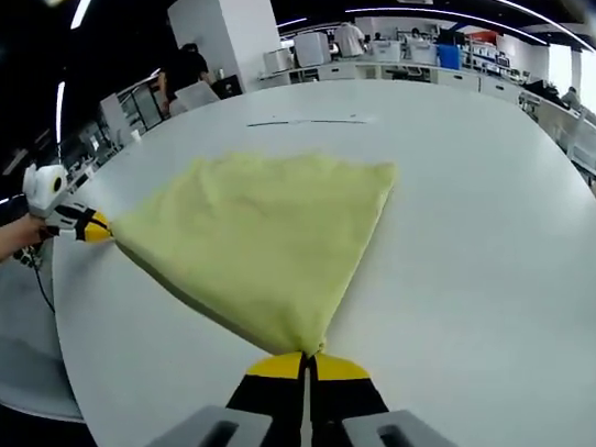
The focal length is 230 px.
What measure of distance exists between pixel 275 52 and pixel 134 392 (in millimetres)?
2761

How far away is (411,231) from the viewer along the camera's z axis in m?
0.174

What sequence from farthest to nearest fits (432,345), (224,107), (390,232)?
(224,107) → (390,232) → (432,345)

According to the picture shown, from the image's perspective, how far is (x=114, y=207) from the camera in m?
0.398

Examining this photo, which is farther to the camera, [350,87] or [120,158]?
[120,158]

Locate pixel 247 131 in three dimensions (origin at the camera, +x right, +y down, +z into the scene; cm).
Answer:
(-11.3, -21.0, 48.6)

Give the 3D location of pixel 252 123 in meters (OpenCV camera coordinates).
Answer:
(-0.114, -0.253, 0.536)

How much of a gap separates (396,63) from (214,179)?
2.137 meters

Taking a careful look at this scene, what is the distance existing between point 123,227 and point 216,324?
0.856ft

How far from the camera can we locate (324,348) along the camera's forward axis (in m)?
0.119

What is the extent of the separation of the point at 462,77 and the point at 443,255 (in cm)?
218.5

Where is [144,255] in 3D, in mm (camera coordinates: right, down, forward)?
(-178, 33, 225)

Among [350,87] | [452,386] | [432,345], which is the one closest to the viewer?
[452,386]

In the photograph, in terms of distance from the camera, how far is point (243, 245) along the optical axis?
0.189 meters

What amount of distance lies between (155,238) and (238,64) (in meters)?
2.735

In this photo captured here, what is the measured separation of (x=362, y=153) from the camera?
0.291 m

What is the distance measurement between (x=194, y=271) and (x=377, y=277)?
0.147 metres

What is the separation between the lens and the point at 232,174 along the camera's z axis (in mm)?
310

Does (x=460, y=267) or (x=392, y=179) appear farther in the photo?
(x=392, y=179)

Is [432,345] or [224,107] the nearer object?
[432,345]

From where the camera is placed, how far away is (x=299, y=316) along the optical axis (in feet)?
0.426

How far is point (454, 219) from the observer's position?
17.2cm

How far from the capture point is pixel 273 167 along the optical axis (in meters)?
0.297
